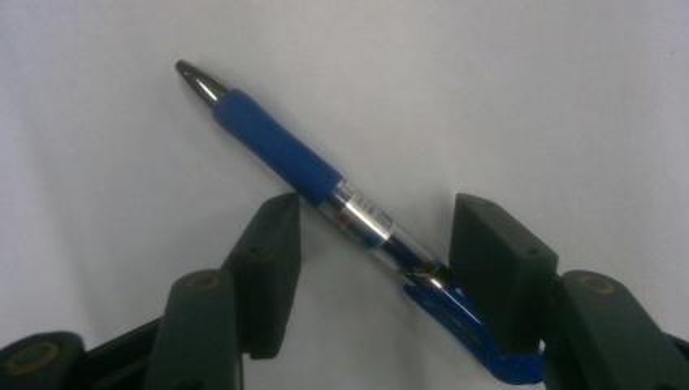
Estimate how far from the lens the surface at (x=465, y=216) is. No need to be exact. Tell me briefly.
Looks like 85 mm.

how far away is the surface at (x=234, y=122) from the camera in this shot
No need to be exact. Tell me briefly.
96 mm from the camera.

How far does the camera sit from the surface at (x=98, y=259)? No need to be exact. Tell me briefly.
About 105 mm from the camera.

Checking: how far is the surface at (x=150, y=304) from my camera right now? No need to be exact. Tell me briefly.
Close to 108 mm.

the surface at (x=381, y=309) further than 200 mm from cam
no

